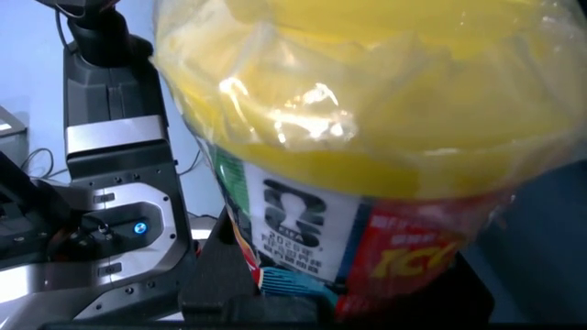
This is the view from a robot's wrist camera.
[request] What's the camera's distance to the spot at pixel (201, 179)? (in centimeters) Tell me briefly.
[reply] Close to 130 cm.
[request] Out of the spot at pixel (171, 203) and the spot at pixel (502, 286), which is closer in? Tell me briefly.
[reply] Should be the spot at pixel (502, 286).
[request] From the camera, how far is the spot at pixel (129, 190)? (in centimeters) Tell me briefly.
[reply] 43 cm, roughly.
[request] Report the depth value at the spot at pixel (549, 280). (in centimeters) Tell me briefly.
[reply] Around 26 cm.
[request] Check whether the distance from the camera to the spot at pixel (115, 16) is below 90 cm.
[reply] Yes.
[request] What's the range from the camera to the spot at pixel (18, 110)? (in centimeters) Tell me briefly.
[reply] About 165 cm from the camera.
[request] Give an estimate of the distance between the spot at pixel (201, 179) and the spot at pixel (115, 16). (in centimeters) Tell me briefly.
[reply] Best guess: 89 cm.
